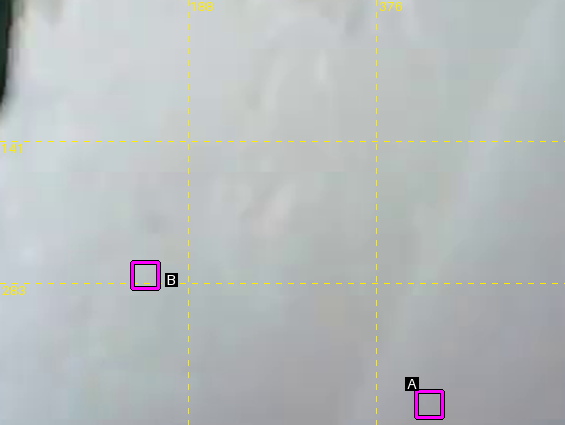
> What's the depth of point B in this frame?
23.6 centimetres
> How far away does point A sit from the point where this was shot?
24.7 centimetres
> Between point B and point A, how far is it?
8.7 centimetres
